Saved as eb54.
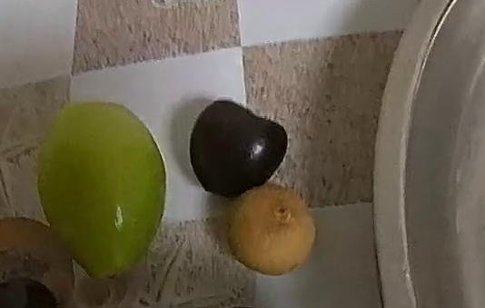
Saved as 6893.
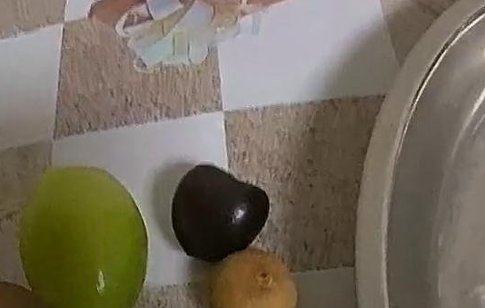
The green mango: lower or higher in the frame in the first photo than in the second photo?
Higher.

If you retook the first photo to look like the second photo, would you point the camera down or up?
Up.

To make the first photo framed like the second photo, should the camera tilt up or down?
Up.

